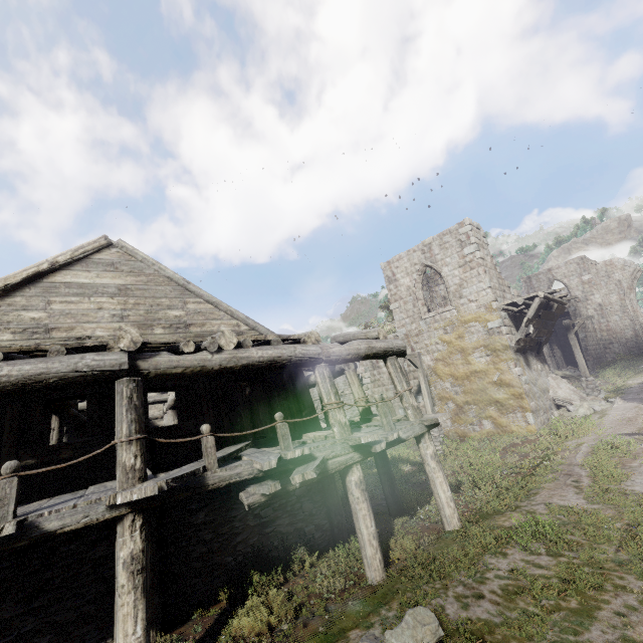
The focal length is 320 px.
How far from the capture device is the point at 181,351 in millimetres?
6660

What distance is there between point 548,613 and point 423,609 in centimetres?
174

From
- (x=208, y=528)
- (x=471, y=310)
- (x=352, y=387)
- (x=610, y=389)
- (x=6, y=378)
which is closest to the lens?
(x=6, y=378)

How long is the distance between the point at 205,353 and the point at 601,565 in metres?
7.94

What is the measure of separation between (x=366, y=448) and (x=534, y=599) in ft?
11.3

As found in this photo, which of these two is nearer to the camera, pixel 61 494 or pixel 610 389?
pixel 61 494

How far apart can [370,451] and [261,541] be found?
135 inches

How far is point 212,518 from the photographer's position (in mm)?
7398

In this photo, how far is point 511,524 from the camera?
7.17 metres

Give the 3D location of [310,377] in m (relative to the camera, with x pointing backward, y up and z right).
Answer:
(-13.17, -2.28, -0.43)

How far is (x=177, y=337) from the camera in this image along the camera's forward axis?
8750mm

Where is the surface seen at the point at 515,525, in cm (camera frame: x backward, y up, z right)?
(-666, -423, 402)

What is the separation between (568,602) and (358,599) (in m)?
3.30

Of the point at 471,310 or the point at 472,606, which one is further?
the point at 471,310

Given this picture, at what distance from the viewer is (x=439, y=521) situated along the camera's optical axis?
8.84 meters

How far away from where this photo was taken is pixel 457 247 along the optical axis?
17.8 m

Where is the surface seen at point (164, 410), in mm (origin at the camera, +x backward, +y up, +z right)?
(-18047, -4991, -8826)

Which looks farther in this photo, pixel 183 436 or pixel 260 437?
pixel 260 437

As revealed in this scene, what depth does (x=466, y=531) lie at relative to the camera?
7383 millimetres

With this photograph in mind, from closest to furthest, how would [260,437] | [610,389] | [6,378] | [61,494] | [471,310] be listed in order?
1. [6,378]
2. [61,494]
3. [260,437]
4. [471,310]
5. [610,389]

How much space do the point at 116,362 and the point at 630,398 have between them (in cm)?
2241

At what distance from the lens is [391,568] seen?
6.70 meters

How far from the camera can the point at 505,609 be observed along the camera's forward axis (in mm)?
4801
